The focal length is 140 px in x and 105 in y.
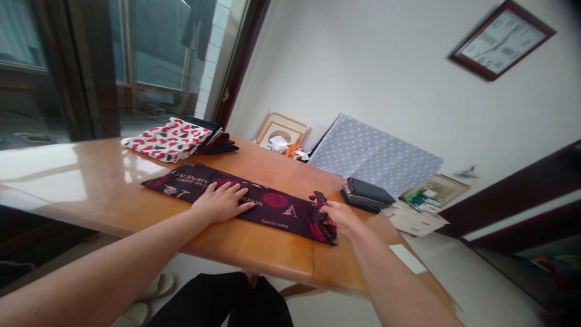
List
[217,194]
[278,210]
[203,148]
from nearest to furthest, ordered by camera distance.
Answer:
1. [217,194]
2. [278,210]
3. [203,148]

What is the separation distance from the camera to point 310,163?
1558mm

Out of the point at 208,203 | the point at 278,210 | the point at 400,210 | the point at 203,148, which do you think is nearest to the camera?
the point at 208,203

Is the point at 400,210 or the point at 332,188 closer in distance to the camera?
the point at 332,188

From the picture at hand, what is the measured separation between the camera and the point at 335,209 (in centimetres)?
38.3

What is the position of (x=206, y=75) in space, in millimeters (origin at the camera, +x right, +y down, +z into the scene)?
(-675, -969, 1147)

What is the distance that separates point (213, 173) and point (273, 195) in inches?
8.93

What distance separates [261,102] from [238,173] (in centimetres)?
130.5

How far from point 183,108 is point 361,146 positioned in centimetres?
188.7

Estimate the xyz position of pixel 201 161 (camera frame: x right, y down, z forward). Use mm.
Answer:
(-368, -35, 589)

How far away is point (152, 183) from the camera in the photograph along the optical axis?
0.365m

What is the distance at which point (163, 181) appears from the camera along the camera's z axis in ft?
1.250

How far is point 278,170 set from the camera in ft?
2.379

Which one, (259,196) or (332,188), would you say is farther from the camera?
(332,188)

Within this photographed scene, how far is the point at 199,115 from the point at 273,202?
1.462 meters

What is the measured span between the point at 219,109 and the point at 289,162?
0.963 m

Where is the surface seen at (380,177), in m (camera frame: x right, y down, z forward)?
(1.021, 0.148, 1.660)

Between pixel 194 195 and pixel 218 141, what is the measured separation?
37.8 cm

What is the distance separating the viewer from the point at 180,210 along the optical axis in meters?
0.328

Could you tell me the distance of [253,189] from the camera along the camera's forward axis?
498mm

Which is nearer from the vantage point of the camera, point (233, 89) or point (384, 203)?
point (384, 203)

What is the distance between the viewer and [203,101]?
129.2 centimetres

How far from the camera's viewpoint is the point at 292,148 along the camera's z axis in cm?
151.3
